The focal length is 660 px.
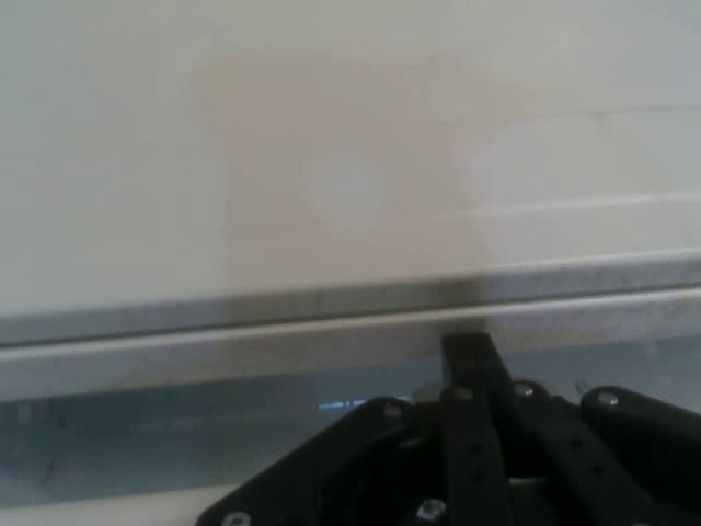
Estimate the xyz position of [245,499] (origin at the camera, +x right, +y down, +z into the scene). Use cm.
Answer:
(-1.7, 3.7, 10.5)

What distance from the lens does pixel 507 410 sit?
12.9 cm

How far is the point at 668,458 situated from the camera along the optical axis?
0.125 meters

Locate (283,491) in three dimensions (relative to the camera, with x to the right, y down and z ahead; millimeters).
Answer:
(-11, 37, 107)

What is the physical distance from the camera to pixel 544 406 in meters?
0.127

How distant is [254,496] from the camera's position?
10.6 centimetres

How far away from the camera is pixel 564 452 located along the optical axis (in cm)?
11.0

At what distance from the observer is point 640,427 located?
0.419 feet

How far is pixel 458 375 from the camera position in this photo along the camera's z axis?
0.144 m

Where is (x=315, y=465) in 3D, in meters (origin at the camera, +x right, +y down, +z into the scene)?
(-0.006, 0.035, 0.114)

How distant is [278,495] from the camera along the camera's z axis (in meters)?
0.106

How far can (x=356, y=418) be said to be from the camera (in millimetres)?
130
